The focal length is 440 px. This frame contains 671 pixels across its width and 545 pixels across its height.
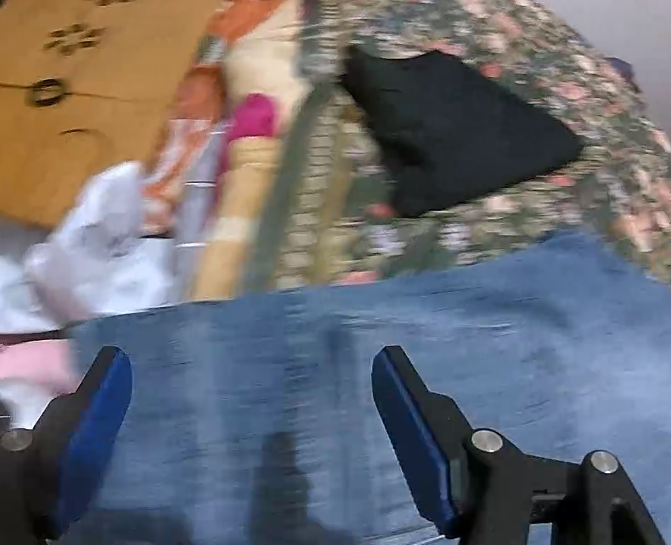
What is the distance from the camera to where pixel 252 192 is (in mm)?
293

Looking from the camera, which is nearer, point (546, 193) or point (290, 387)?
point (290, 387)

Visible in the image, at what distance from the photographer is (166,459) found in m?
0.169

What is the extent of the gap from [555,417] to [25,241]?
46.7cm

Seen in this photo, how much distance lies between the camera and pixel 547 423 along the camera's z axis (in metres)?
0.210

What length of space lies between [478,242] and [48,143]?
39.0cm

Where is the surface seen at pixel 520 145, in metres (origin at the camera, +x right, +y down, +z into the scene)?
(0.201, -0.128, 0.420)

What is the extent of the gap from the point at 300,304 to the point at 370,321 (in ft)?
0.120

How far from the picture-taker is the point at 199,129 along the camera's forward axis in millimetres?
441

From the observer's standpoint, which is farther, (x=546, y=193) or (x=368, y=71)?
(x=368, y=71)

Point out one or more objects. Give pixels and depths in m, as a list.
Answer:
- folded black garment [456, 127]: 0.426 m
- floral cover [498, 21]: 0.593 m

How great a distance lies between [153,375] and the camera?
0.628ft

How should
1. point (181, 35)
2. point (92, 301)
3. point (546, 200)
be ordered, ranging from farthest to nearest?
point (181, 35) → point (546, 200) → point (92, 301)

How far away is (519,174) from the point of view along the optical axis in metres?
0.386

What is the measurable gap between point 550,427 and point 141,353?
8.68 inches

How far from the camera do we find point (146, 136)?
0.371 metres

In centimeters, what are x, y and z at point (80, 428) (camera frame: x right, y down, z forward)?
(-4.8, 3.1, 7.0)

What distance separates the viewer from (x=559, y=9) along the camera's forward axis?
1.319 meters
